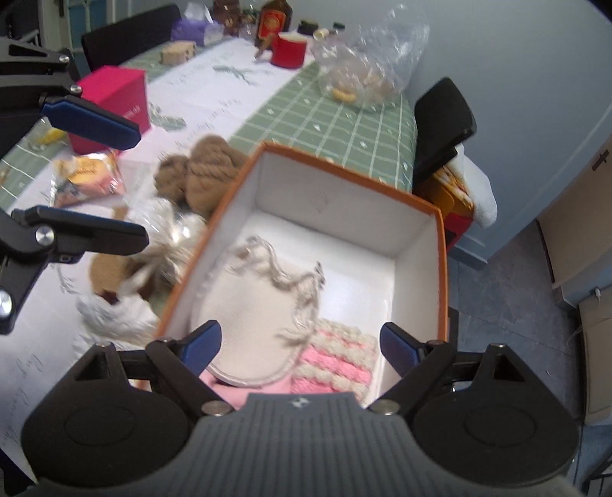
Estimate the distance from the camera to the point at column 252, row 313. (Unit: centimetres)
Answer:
Close to 30.0 cm.
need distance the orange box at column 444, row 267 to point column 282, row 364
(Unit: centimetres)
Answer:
Close to 18.5 cm.
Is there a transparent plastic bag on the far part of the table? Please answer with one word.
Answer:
Yes
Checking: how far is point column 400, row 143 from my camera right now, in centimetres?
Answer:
About 55.1 cm from the camera.
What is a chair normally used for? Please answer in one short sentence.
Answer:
A chair is normally used for sitting.
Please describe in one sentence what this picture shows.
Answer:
A black gripper is positioned near an open box holding pink and cream items, on a cluttered table with chairs beside it.
